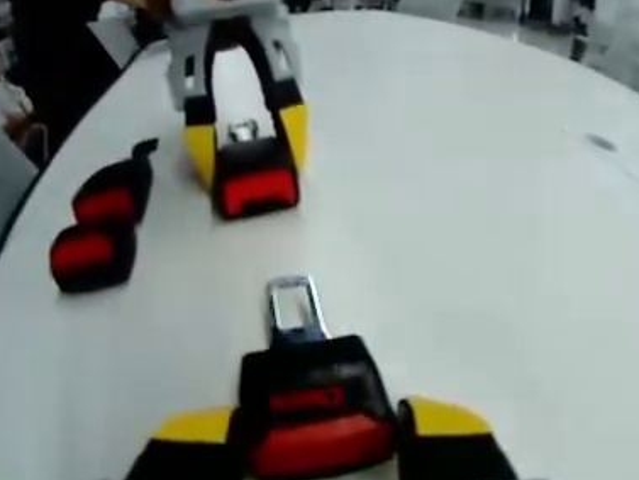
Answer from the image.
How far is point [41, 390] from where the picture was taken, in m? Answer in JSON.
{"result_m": 0.125}
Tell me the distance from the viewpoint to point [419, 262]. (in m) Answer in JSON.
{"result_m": 0.182}
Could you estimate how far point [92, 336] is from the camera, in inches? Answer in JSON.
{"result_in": 6.0}
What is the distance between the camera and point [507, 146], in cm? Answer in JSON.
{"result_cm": 28.6}
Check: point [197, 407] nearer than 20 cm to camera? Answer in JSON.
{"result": true}
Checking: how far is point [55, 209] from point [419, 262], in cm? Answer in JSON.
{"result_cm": 29.5}
